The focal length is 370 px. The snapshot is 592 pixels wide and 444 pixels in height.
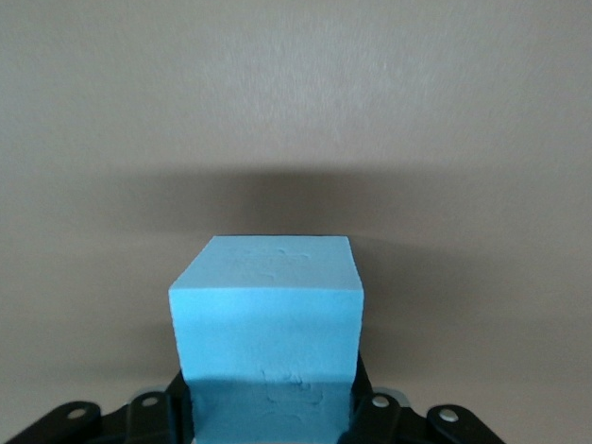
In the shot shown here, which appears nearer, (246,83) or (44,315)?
(246,83)

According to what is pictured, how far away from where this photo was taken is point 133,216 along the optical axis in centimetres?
17.4

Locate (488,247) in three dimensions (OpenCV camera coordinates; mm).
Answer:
(92, 12, 173)

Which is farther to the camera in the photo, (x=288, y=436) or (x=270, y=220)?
(x=270, y=220)

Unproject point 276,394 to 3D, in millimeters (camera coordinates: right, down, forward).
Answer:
(-7, 63, 133)

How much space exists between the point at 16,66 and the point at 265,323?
154 mm

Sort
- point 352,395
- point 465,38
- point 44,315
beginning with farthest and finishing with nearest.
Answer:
point 44,315, point 465,38, point 352,395

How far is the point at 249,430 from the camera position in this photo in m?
0.14

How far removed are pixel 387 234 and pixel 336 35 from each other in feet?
0.29

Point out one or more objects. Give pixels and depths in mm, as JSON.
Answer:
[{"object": "blue block", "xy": [265, 328], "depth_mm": 125}]

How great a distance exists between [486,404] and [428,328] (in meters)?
0.06

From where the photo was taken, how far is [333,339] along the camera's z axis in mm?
125

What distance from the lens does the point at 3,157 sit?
169 millimetres

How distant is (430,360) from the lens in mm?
188

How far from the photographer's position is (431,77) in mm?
155

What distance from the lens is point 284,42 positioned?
6.06 inches

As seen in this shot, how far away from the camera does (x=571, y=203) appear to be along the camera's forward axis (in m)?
0.17

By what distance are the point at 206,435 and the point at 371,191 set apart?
0.12m
